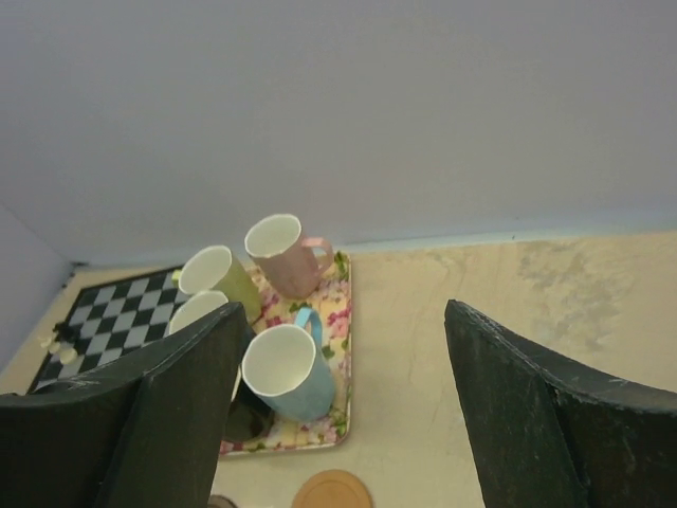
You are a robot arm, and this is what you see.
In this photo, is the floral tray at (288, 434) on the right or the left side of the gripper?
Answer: Left.
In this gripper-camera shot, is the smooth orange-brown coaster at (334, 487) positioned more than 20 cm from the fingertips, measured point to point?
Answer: Yes.
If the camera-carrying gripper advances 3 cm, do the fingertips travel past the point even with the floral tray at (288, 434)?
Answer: No.
